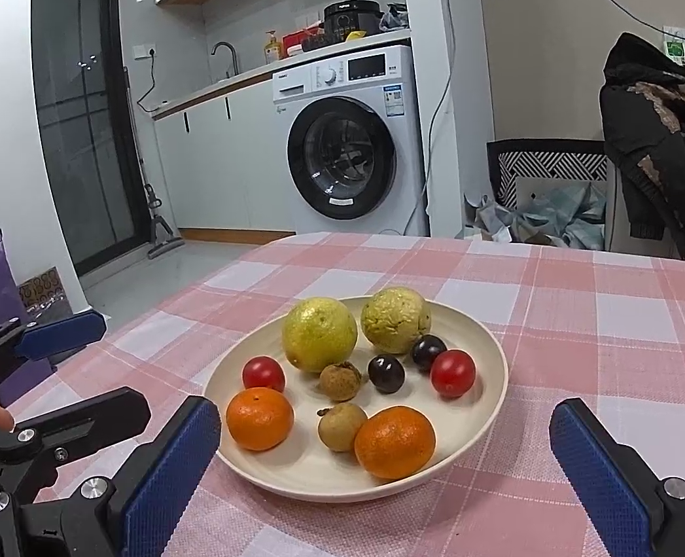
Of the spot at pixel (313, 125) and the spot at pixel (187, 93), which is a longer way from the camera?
spot at pixel (187, 93)
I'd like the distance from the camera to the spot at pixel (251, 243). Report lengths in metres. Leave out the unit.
2.15
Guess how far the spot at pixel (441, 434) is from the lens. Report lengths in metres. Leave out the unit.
0.21
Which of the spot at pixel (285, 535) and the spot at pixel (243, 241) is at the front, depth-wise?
spot at pixel (285, 535)
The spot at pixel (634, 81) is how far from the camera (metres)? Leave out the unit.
0.76
